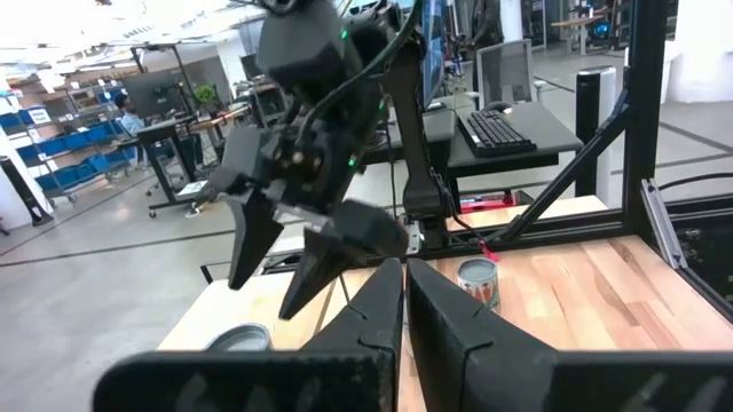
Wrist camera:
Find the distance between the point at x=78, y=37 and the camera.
Its depth is about 467.6 centimetres.
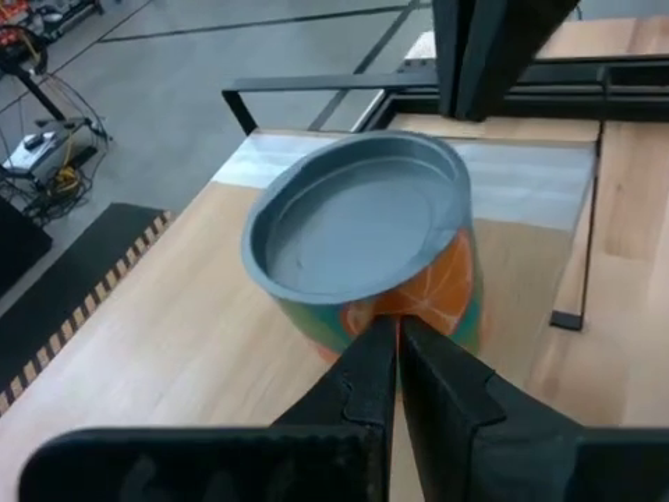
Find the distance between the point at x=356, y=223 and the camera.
Its depth is about 12.4 centimetres.
